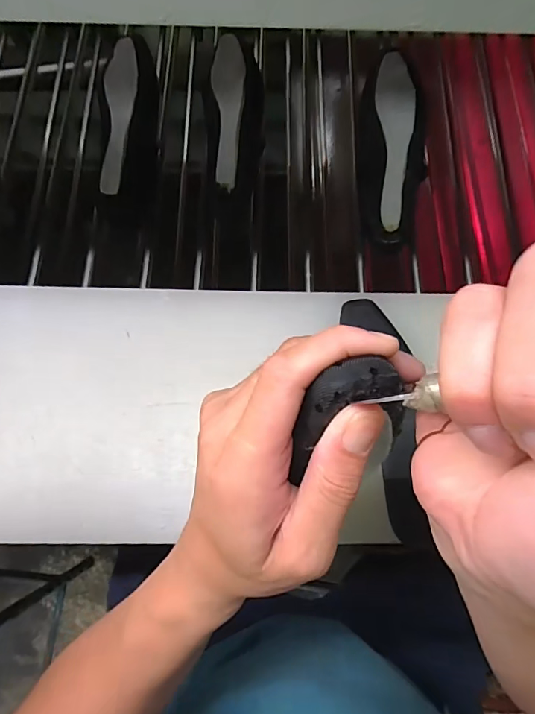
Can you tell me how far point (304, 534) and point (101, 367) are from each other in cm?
30.6

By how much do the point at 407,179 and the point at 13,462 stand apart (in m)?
0.506

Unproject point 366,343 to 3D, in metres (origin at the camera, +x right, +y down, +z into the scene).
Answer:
(0.040, -0.005, 0.182)

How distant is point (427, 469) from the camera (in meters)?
0.161

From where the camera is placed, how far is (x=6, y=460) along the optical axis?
0.395m

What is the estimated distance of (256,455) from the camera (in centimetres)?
17.6

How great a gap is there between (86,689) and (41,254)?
44.1 centimetres

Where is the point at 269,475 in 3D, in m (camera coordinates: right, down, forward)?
(0.001, 0.047, 0.178)

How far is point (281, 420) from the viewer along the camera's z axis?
17.8 centimetres

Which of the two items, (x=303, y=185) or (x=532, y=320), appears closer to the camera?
(x=532, y=320)

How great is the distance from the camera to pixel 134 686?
25.7 centimetres

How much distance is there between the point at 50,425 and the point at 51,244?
0.786 feet

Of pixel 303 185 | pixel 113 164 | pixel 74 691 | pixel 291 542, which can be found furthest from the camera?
pixel 303 185

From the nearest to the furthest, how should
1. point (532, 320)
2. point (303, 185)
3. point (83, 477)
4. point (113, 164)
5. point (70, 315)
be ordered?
point (532, 320), point (83, 477), point (70, 315), point (113, 164), point (303, 185)

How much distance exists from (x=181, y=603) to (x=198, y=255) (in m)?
0.389

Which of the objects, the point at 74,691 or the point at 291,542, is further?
the point at 74,691

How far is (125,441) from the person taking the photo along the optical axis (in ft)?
1.346

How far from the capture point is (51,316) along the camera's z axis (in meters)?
0.434

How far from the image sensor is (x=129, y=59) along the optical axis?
0.532 m

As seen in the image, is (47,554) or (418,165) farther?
(47,554)

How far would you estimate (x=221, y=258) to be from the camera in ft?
1.736

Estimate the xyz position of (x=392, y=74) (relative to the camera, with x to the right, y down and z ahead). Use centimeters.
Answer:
(14.4, -32.5, 51.4)

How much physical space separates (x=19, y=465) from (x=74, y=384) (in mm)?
84
